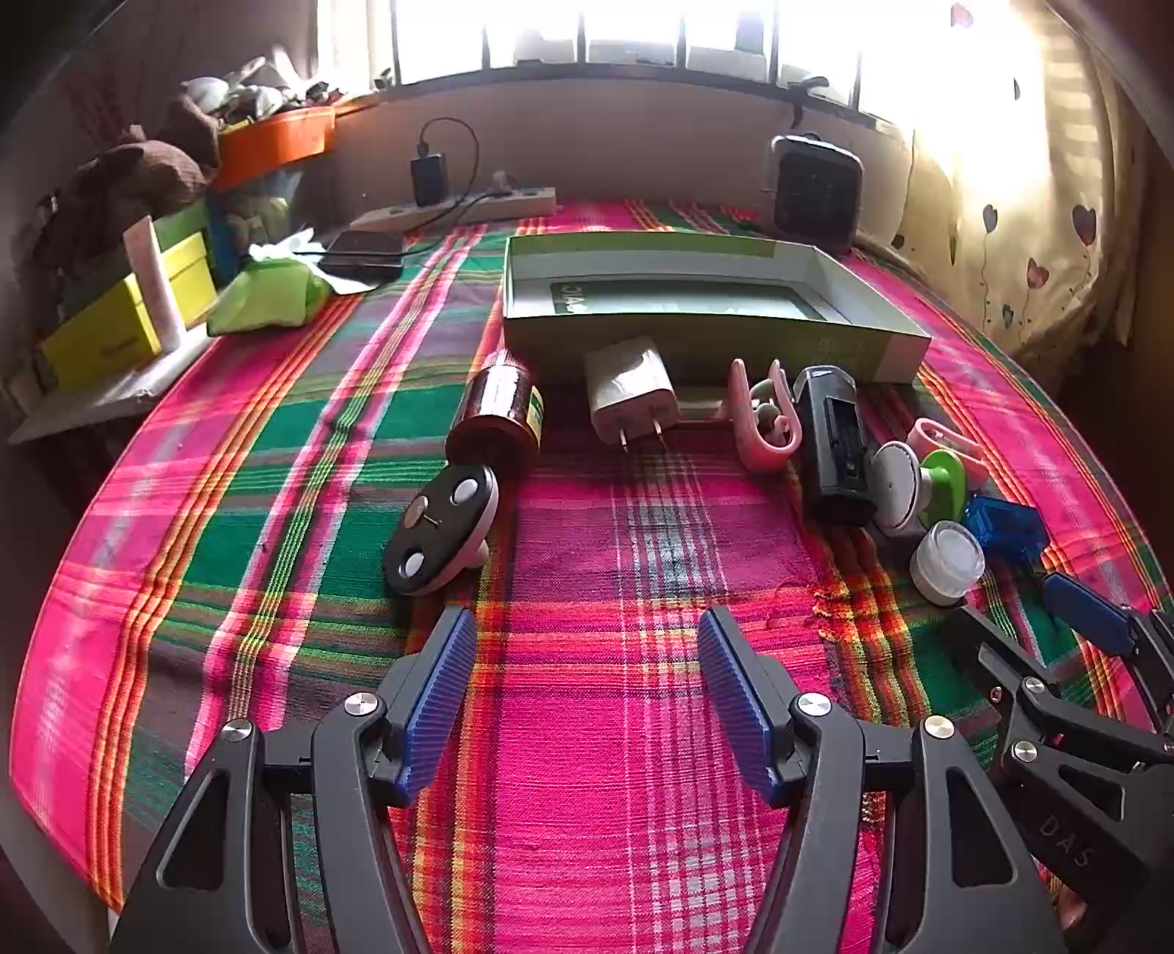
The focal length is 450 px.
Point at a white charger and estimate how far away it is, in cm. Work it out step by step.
Pixel: (635, 393)
Edges: (589, 405), (668, 376)
Size in pixels = sqrt((668 - 589)**2 + (405 - 376)**2) = 84 px
True size ~ 3.2 cm
Distance = focal length * true size / size in pixels = 450 * 3.2 / 84 = 17.1 cm
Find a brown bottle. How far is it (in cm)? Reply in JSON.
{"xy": [500, 419], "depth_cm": 13.9}
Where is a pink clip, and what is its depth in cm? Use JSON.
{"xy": [764, 419], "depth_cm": 16.3}
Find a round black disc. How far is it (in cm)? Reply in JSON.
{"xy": [441, 533], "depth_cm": 12.4}
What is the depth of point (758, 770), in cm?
6.6
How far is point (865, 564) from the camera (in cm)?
13.7
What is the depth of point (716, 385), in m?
0.203
